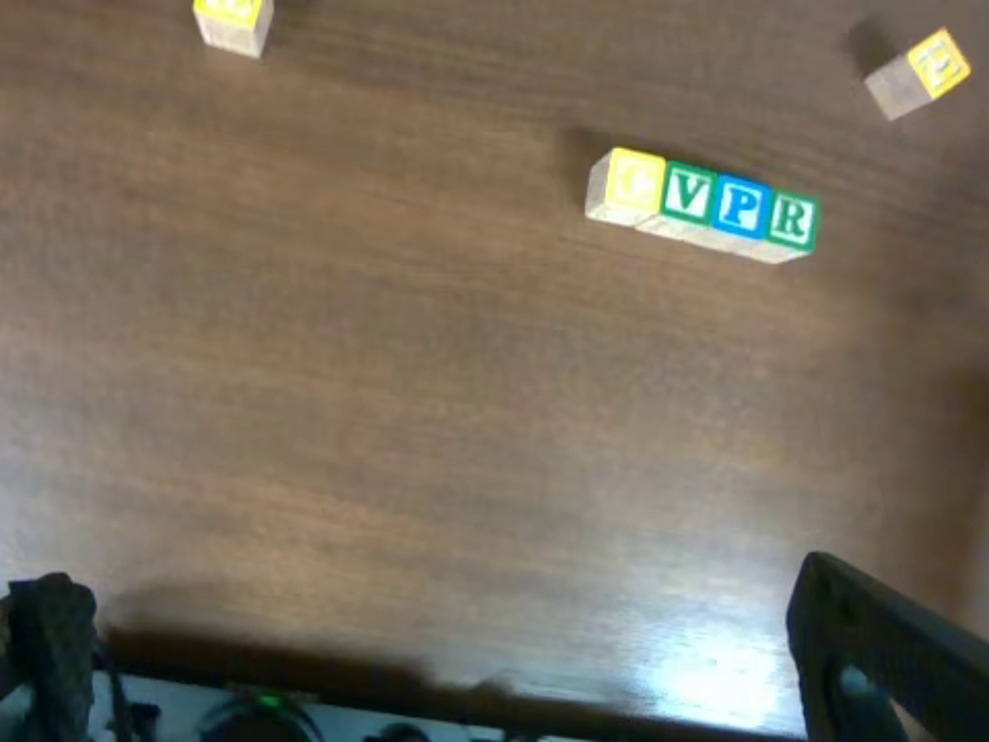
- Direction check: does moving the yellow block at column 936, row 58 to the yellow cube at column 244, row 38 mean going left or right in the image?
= left
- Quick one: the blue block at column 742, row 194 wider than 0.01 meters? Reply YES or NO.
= YES.
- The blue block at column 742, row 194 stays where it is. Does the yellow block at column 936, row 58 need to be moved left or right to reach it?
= left
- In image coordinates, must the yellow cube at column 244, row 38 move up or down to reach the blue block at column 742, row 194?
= down
